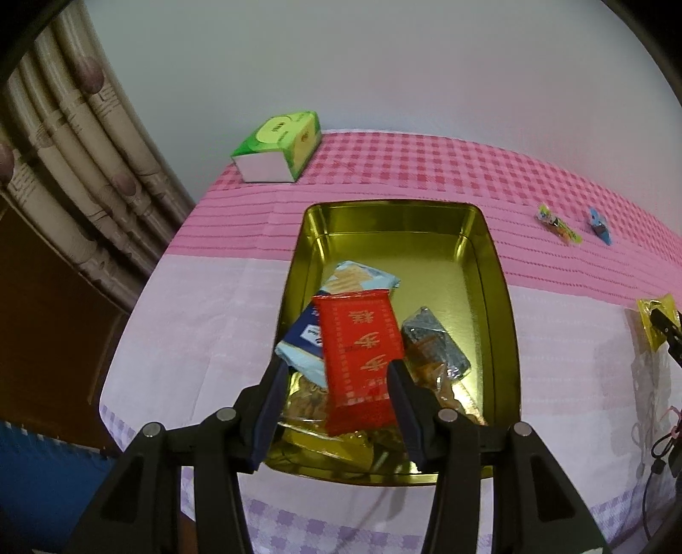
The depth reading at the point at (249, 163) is 340 mm.
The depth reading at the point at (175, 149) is 552 mm.
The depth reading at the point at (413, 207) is 240 mm.
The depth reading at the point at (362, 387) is 145 mm.
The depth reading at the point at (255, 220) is 328 mm.
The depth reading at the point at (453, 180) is 310 mm.
